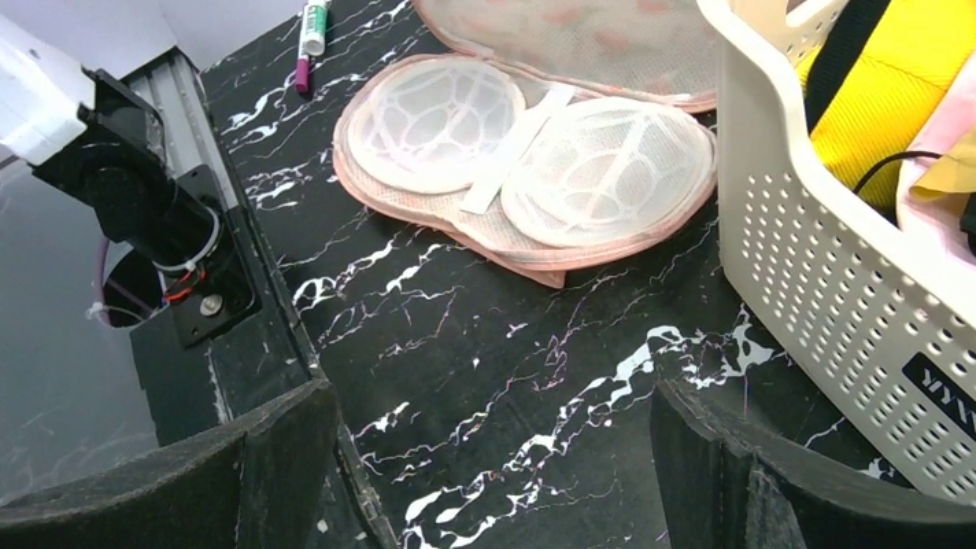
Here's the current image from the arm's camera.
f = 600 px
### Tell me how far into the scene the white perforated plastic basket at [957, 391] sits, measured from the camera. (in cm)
Estimated at 21.5 centimetres.

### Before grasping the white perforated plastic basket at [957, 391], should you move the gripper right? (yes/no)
Yes.

